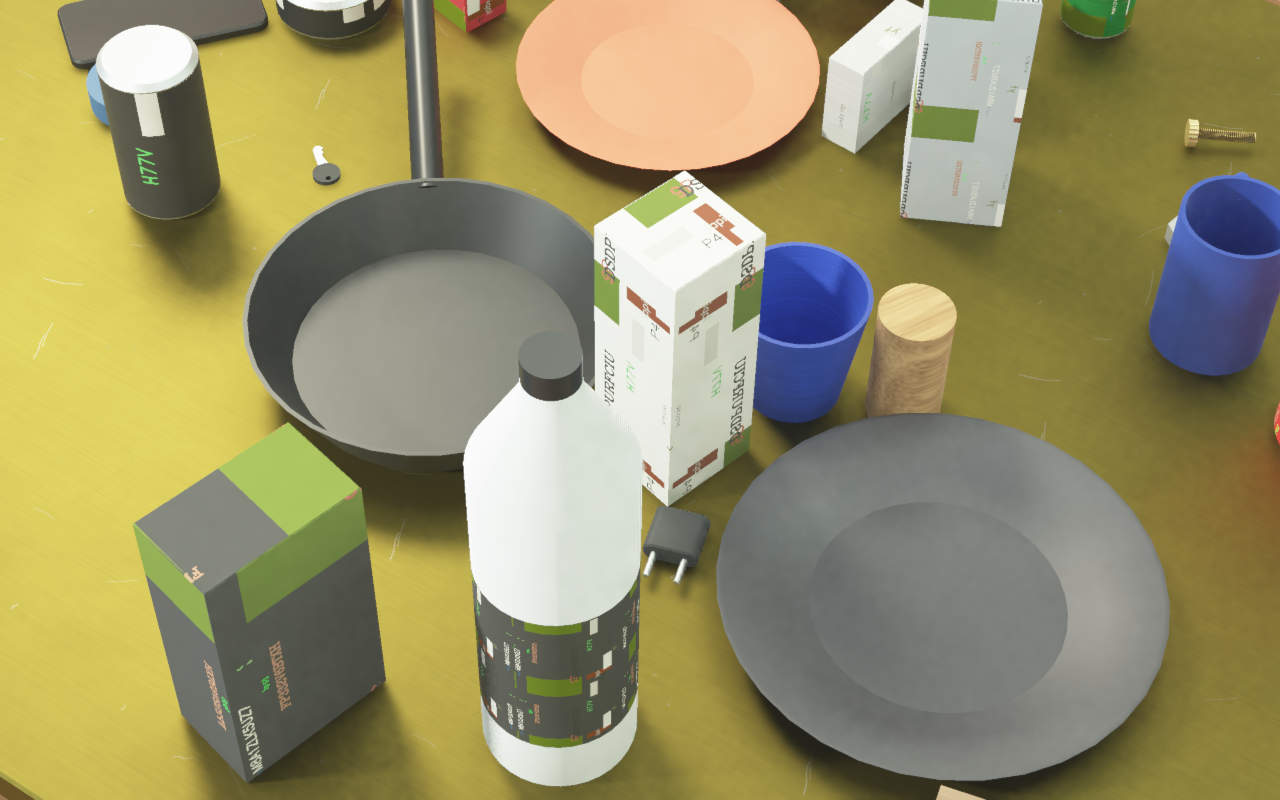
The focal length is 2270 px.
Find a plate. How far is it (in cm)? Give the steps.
Pixel: (943, 596)
Edge pixels: (717, 596), (1168, 596)
Span in the image = 1168 - 717 = 451 px
True span: about 26.4 cm
Depth = focal length * true span / span in the image = 2270 * 26.4 / 451 = 132.9 cm
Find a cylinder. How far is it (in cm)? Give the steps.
Pixel: (910, 351)
Edge pixels: (903, 412), (921, 284)
Span in the image = sqrt((921 - 903)^2 + (412 - 284)^2) = 129 px
True span: about 8.1 cm
Depth = focal length * true span / span in the image = 2270 * 8.1 / 129 = 142.5 cm
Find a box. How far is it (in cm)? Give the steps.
Pixel: (679, 330)
Edge pixels: (595, 339), (757, 337)
Span in the image = sqrt((757 - 595)^2 + (339 - 337)^2) = 162 px
True span: about 9.6 cm
Depth = focal length * true span / span in the image = 2270 * 9.6 / 162 = 134.5 cm
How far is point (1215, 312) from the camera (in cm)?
142.3
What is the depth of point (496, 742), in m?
1.26
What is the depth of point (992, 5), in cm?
140.9
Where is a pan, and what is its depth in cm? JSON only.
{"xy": [416, 297], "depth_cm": 149.6}
